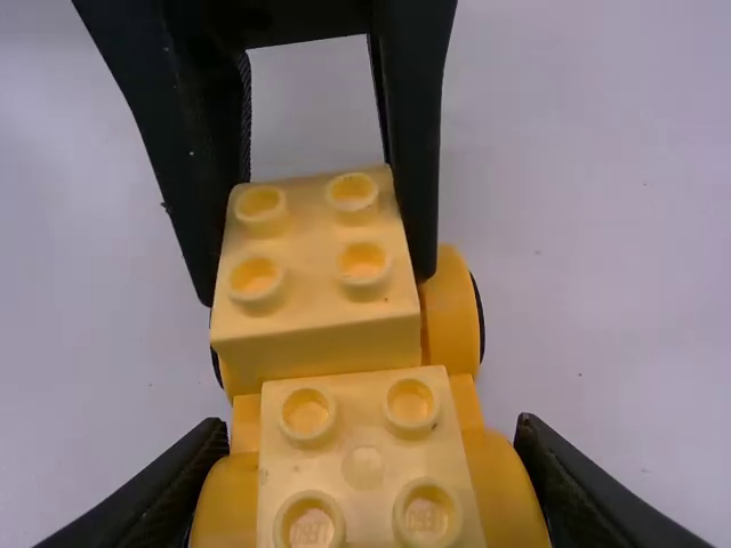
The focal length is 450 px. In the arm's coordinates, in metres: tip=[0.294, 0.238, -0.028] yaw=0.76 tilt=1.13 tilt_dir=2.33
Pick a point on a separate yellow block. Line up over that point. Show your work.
Separate yellow block: pixel (315, 297)
Where the gripper would land: (370, 443)
Offset right in the picture: about -0.009 m
Offset up in the picture: about 0.013 m
Picture right, in the arm's axes = (cos(yaw), sin(yaw)) = (cos(0.76), sin(0.76)) = (0.725, 0.689)
Picture up, in the arm's axes = (-sin(yaw), cos(yaw)) = (-0.689, 0.725)
Move = offset right * picture right + offset up * picture up = -0.009 * (0.725, 0.689) + 0.013 * (-0.689, 0.725) = (-0.015, 0.003) m
New position = tip + move = (0.294, 0.238) + (-0.015, 0.003) = (0.279, 0.241) m
Length of the move = sqrt((-0.015)^2 + 0.003^2) = 0.015 m
Already lined up (within 0.02 m)? 0.015 < 0.02, so yes
